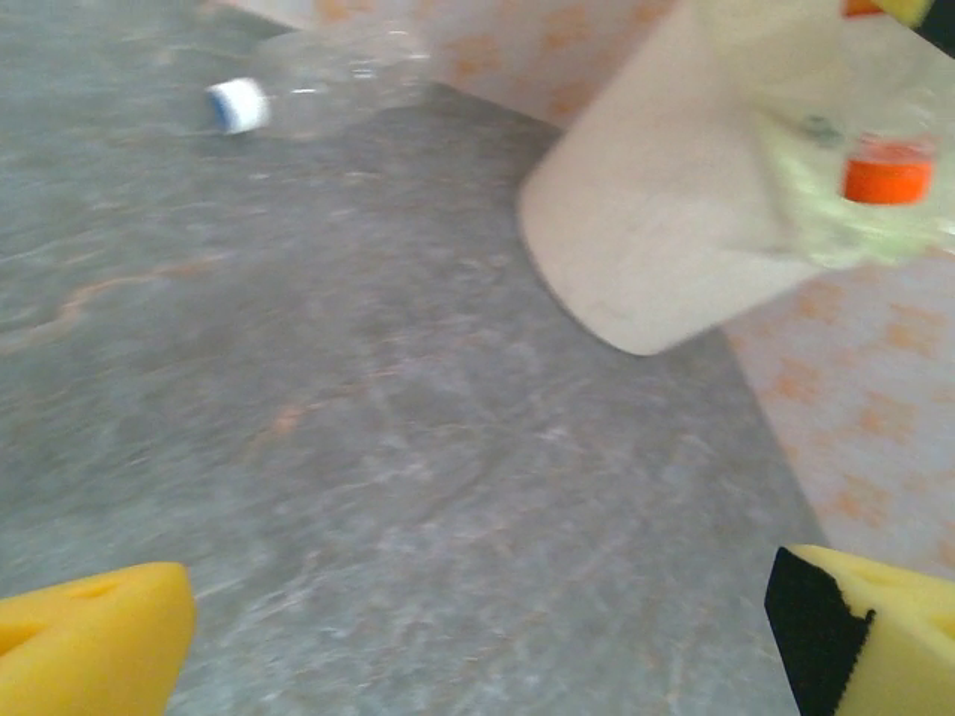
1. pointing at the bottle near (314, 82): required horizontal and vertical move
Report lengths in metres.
left 0.11 meters; up 0.07 meters
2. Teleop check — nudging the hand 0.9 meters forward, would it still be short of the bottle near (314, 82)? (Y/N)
N
